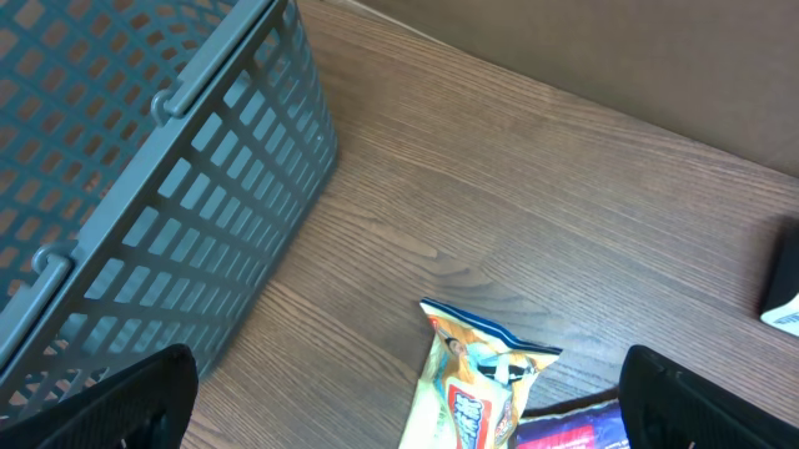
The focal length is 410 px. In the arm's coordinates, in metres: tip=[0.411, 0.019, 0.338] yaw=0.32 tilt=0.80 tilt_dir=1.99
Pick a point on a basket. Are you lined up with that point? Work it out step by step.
Basket: at (167, 135)
Spot straight below the gripper: (433, 369)
Offset right in the image ~ -0.135 m
Offset up in the image ~ 0.117 m
Image right, in the arm's axes = (cos(yaw), sin(yaw)) = (cos(0.32), sin(0.32)) = (0.949, 0.315)
Image up, in the arm's axes = (-sin(yaw), cos(yaw)) = (-0.315, 0.949)
Move = offset right * image right + offset up * image up = -0.135 * (0.949, 0.315) + 0.117 * (-0.315, 0.949) = (-0.165, 0.069) m
New position = tip + move = (0.411, 0.019) + (-0.165, 0.069) = (0.246, 0.088) m
Distance to move = sqrt((-0.165)**2 + 0.069**2) = 0.179 m
Lined up (within 0.02 m)? 0.179 >= 0.02, so no
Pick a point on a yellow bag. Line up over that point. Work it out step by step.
Yellow bag: at (483, 366)
Spot straight below the gripper: (433, 369)
Offset right in the image ~ 0.045 m
Offset up in the image ~ 0.002 m
Image right, in the arm's axes = (cos(yaw), sin(yaw)) = (cos(0.32), sin(0.32)) = (0.949, 0.315)
Image up, in the arm's axes = (-sin(yaw), cos(yaw)) = (-0.315, 0.949)
Move = offset right * image right + offset up * image up = 0.045 * (0.949, 0.315) + 0.002 * (-0.315, 0.949) = (0.042, 0.016) m
New position = tip + move = (0.411, 0.019) + (0.042, 0.016) = (0.453, 0.035) m
Distance to move = sqrt(0.042**2 + 0.016**2) = 0.045 m
Already lined up (within 0.02 m)? 0.045 >= 0.02, so no
